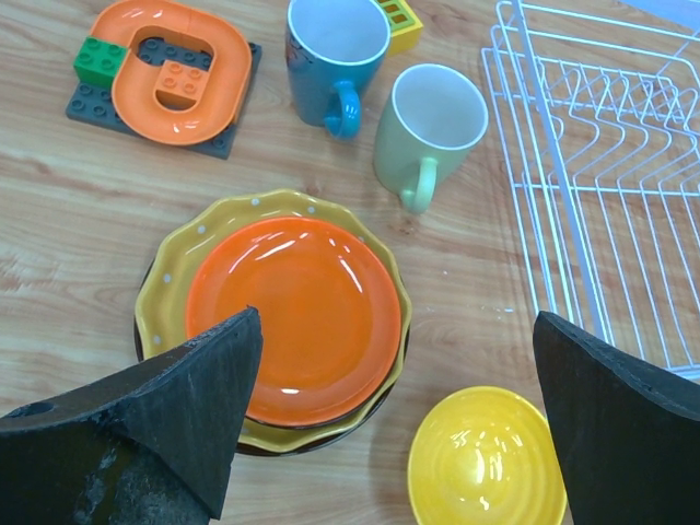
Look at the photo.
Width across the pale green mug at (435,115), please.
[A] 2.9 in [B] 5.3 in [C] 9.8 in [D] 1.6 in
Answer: A
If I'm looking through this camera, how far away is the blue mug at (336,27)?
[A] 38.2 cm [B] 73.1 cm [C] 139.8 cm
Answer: A
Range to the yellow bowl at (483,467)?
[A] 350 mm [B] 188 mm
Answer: A
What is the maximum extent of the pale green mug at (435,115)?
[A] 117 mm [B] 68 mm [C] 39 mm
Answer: A
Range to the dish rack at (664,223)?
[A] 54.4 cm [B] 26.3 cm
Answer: A
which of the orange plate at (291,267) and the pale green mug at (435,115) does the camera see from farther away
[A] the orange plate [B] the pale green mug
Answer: B
